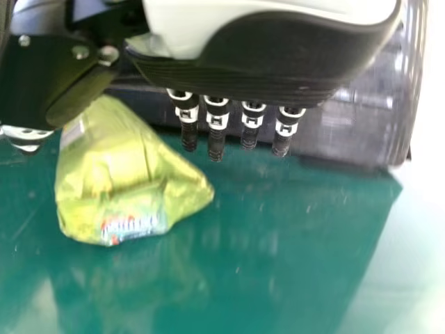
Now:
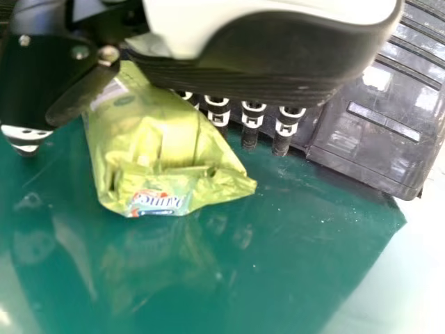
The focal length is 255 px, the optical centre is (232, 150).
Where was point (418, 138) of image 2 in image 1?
[390, 104]
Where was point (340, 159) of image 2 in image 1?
[317, 143]
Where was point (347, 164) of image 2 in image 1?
[325, 147]
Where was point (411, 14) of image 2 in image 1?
out of view
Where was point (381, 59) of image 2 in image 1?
hidden
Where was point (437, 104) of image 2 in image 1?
[401, 64]
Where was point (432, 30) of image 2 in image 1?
out of view
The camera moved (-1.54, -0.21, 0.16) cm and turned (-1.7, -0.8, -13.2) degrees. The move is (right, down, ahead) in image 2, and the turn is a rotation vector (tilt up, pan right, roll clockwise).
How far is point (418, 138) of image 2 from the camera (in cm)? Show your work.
Match in image 1: (390, 104)
Lens distortion: too large to triangulate
Depth by eye ≈ 16.2 cm
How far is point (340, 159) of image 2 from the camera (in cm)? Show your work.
Match in image 1: (317, 143)
Lens distortion: too large to triangulate
Depth by eye ≈ 18.8 cm
